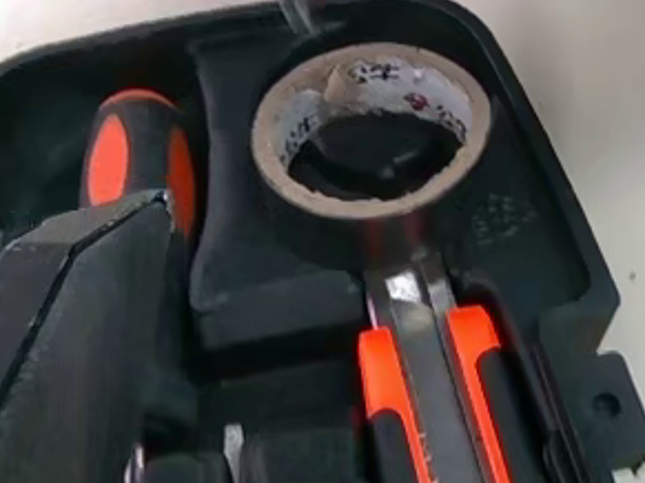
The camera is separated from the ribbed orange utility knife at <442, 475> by 16.0 centimetres.
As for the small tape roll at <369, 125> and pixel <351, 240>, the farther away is the small tape roll at <369, 125>.
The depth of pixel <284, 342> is 18.6 centimetres.
